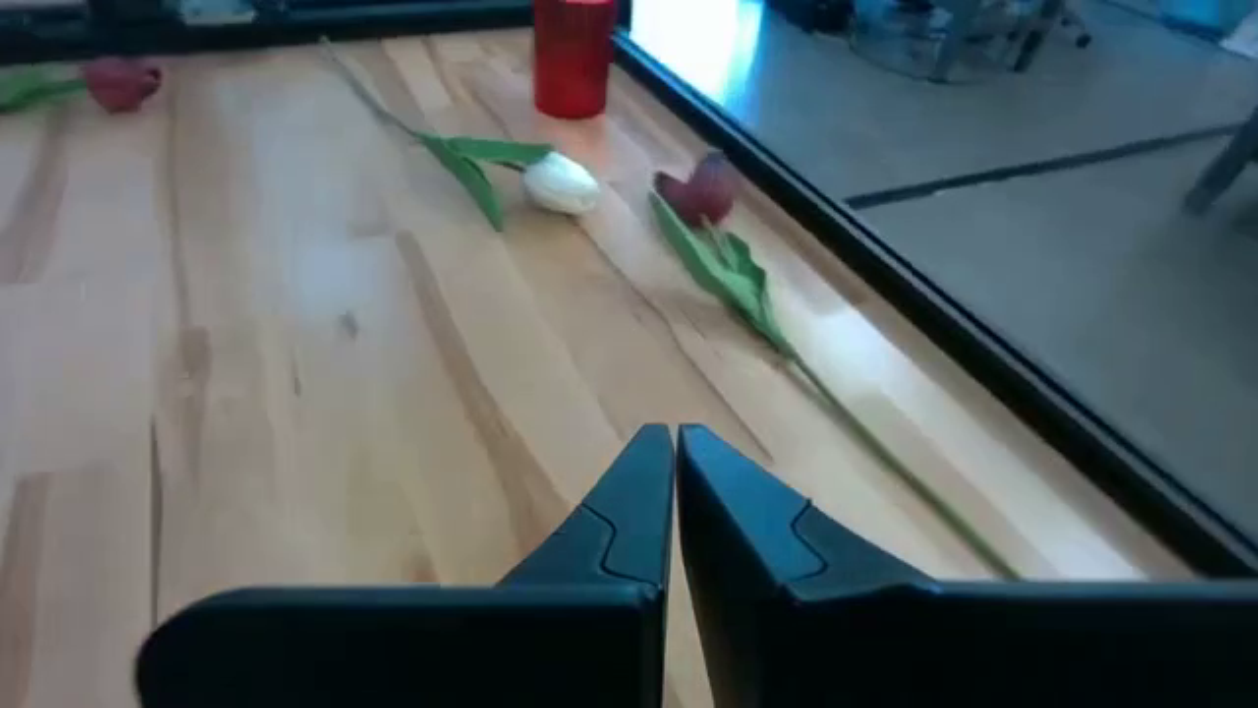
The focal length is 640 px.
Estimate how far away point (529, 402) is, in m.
0.287
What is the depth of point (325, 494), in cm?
24.5
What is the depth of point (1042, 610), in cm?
3.5
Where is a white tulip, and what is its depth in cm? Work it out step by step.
Location: (561, 187)
Edge pixels: (526, 168), (595, 202)
Apparent size = √((595 − 526)² + (202 − 168)²) = 77 px
True size ≈ 4.5 cm
Depth = focal length × true size ÷ apparent size = 640 × 4.5 ÷ 77 = 37.4 cm
